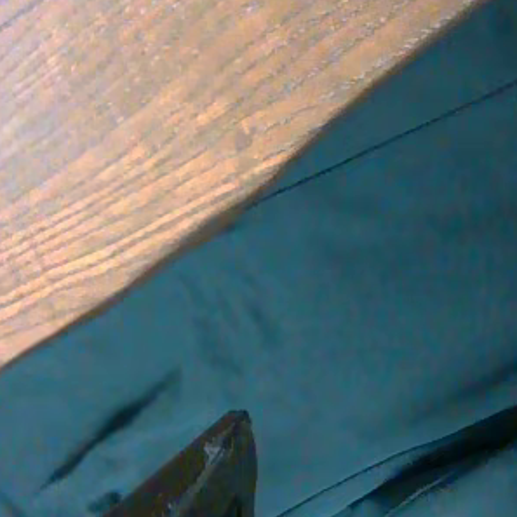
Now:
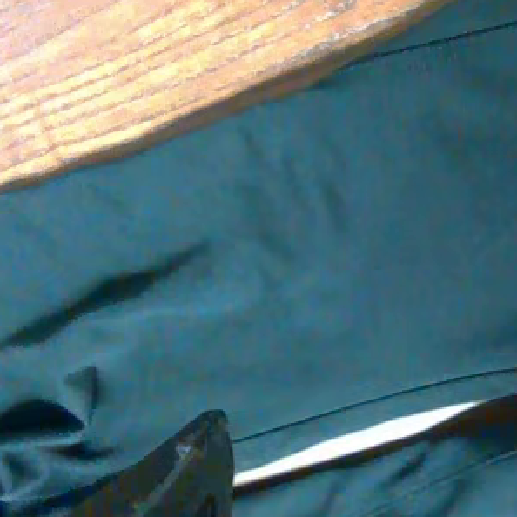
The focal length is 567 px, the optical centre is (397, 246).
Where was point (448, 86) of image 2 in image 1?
[329, 200]
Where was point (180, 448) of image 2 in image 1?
on the gripper
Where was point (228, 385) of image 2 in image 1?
hidden
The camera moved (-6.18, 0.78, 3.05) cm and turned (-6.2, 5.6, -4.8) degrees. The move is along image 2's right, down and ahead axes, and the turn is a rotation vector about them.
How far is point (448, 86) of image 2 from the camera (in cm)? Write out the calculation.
Same point in image 1: (329, 200)
Lens distortion: small
Corrected for the turn = (329, 200) rotated by (6.2, -5.6, 4.8) degrees = (277, 128)
Disparity in x = 277 − 448 = -171 px
Pixels from centre = 277 − 397 = -120 px
Depth = (focal length × move right − pixels from centre × move ahead) ÷ disparity = (567 × (-6.18) − (-120) × 3.05) ÷ (-171) = (-3504.06 − (-366)) ÷ (-171) = -3138.06 ÷ (-171) = 18.4 cm
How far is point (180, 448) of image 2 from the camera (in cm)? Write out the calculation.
Same point in image 1: it moves with the camera, so can't triangulate
Estimated depth ≈ 7.7 cm
